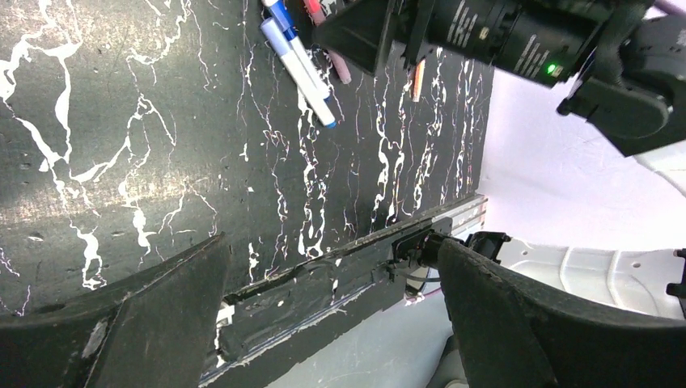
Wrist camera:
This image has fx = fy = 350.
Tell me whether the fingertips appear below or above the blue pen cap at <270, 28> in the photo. below
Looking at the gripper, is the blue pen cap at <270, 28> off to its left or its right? left
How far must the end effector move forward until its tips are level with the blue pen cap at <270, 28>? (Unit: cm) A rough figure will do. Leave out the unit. 22
